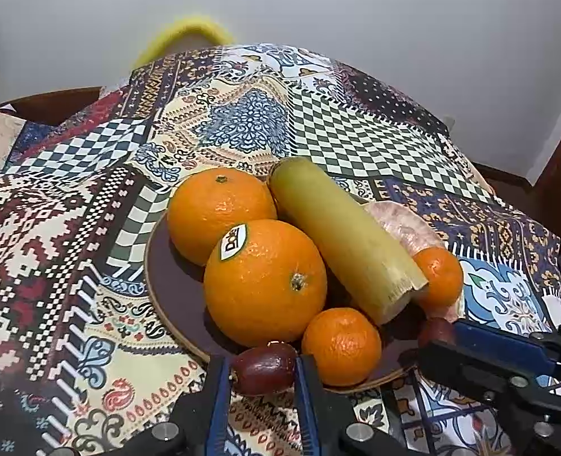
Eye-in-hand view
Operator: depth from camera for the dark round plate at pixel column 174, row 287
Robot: 18.5 centimetres
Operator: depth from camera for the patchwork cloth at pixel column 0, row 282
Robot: 15.2 centimetres
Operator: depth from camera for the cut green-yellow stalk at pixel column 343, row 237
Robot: 16.2 centimetres
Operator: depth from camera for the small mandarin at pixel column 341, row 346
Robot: 14.0 centimetres
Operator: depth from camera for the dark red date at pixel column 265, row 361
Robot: 11.4 centimetres
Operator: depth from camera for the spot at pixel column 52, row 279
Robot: 16.8 centimetres
